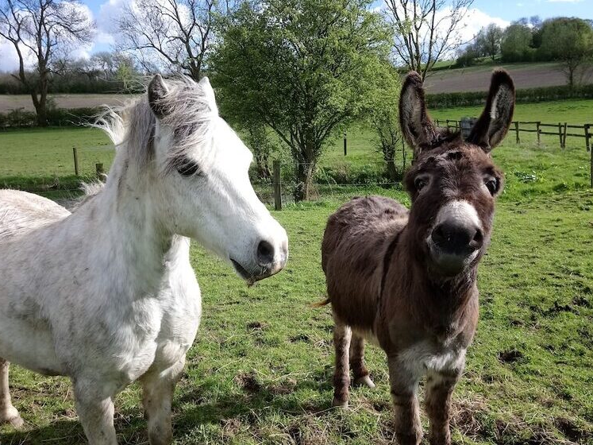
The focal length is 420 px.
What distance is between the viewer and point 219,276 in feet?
21.9

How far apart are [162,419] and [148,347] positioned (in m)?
0.72

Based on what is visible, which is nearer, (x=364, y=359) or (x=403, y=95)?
(x=403, y=95)

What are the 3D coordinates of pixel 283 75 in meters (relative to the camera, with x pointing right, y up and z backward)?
(-0.43, 5.03, -14.43)

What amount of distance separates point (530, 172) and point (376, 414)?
1292cm

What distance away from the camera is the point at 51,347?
2.49m

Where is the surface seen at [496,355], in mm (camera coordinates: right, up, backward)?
(1997, -1327, -4224)

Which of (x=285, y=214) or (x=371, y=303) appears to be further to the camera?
(x=285, y=214)

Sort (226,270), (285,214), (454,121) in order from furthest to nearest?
1. (454,121)
2. (285,214)
3. (226,270)

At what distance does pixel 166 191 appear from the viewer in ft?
6.50

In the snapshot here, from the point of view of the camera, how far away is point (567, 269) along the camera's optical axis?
621cm

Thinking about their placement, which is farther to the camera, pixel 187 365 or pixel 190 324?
pixel 187 365

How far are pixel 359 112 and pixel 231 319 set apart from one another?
11.4 meters

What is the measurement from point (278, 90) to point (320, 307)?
35.4ft

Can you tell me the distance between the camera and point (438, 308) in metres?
2.42

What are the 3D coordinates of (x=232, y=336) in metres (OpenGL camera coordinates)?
(-0.72, -1.28, -4.75)

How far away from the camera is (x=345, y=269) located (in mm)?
3419

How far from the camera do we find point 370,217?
12.4 ft

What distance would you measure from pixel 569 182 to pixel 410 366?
39.8 ft

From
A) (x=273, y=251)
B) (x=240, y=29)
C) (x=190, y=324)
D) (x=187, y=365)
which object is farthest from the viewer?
(x=240, y=29)

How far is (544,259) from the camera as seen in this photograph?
6753 millimetres

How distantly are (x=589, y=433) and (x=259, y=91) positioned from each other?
1329cm

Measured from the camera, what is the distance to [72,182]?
56.7ft
